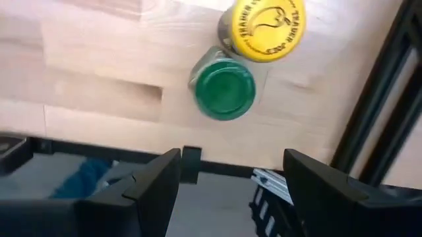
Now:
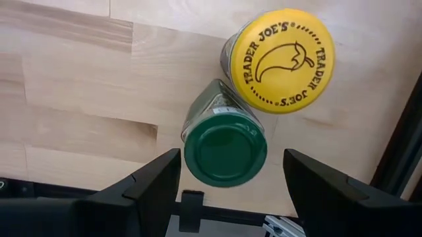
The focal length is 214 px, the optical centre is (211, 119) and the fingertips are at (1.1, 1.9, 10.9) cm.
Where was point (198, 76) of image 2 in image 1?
[198, 44]
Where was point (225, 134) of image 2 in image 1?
[224, 76]
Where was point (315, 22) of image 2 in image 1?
out of view
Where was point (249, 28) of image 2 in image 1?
out of view
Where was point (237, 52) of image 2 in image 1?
[235, 12]
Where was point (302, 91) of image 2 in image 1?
[282, 43]
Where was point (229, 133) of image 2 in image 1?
[227, 75]
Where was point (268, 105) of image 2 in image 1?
[256, 53]
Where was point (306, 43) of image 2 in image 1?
[285, 6]
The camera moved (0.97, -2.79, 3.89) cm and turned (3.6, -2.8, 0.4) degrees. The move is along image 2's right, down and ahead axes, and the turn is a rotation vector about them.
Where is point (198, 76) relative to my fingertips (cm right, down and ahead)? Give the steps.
In image 1: (198, 44)
Lens distortion: small
With the camera's turn undone = (198, 44) rotated by (-3.6, 2.8, -0.4) degrees = (208, 59)
Parallax in y = 59 - 76 = -17 px
Pixels from centre = 59 - 119 = -60 px
Depth = (focal length × move down - pixels from centre × move ahead) / parallax = (214 × (-2.79) - (-60) × 3.89) / (-17) = (-597.06 - (-233.4)) / (-17) = -363.66 / (-17) = 21.4 cm
Right of the camera = (x - centre x) × depth / focal length = (198 - 211) × 21.4 / 214 = -1.3 cm
Down from the camera = (y - centre y) × depth / focal length = (76 - 119) × 21.4 / 214 = -4.3 cm
Offset = (right, down, depth) - fingertips = (-1.3, -4.3, 21.4) - (1.1, 1.9, 10.9) = (-2.4, -6.2, 10.5) cm
Would the fingertips close on that exact spot? no
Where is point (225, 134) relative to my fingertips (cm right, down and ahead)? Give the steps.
In image 1: (224, 76)
Lens distortion: small
With the camera's turn undone = (224, 76) rotated by (-3.6, 2.8, -0.4) degrees = (234, 90)
Parallax in y = 90 - 134 = -44 px
Pixels from centre = 90 - 119 = -29 px
Depth = (focal length × move down - pixels from centre × move ahead) / parallax = (214 × (-2.79) - (-29) × 3.89) / (-44) = (-597.06 - (-112.81)) / (-44) = -484.25 / (-44) = 11.0 cm
Right of the camera = (x - centre x) × depth / focal length = (225 - 211) × 11.0 / 214 = 0.7 cm
Down from the camera = (y - centre y) × depth / focal length = (134 - 119) × 11.0 / 214 = 0.8 cm
Offset = (right, down, depth) - fingertips = (0.7, 0.8, 11.0) - (1.1, 1.9, 10.9) = (-0.4, -1.1, 0.1) cm
Would the fingertips close on that exact spot? yes
